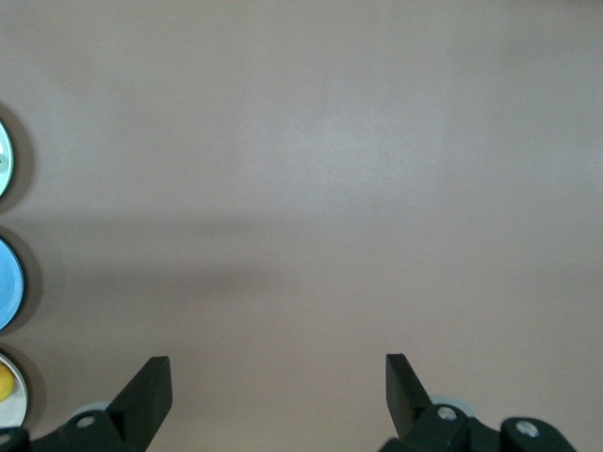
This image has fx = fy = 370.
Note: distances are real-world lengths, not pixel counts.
The direct distance between the point at (493, 386) and the point at (513, 240) works out to 27.4 cm.
By my estimate, the point at (563, 85) is 60.1 cm from the camera.
In this image, the depth of the point at (513, 240) is roughly 63.3 cm.
The distance from the camera to the point at (130, 362) is 63.0 cm.
The camera sees the point at (550, 142) at a depth of 61.3 cm.
In this image, the depth of the point at (386, 232) is roughly 62.1 cm.
Out of the point at (493, 386) and the point at (436, 16), the one further from the camera is the point at (493, 386).
The straight-line distance between the point at (436, 16) and the point at (563, 85) is 24.3 cm.
